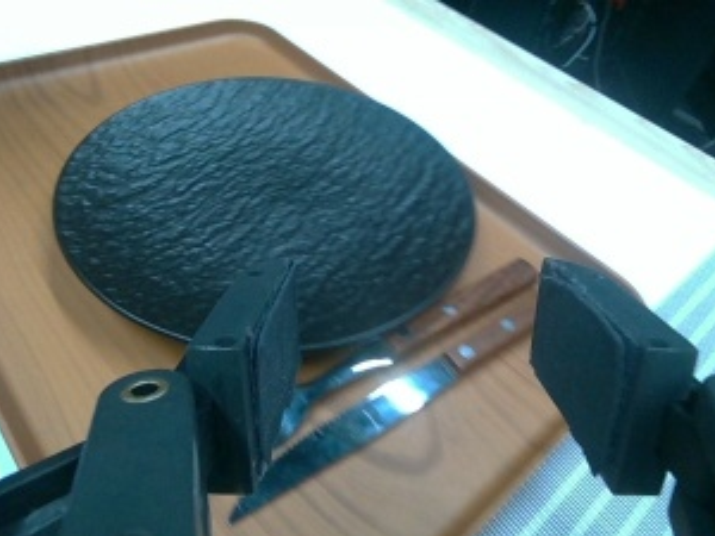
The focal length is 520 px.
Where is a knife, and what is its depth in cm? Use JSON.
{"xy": [406, 394], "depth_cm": 22.1}
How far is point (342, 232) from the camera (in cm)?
26.7
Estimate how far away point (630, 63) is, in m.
1.636
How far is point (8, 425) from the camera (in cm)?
18.5
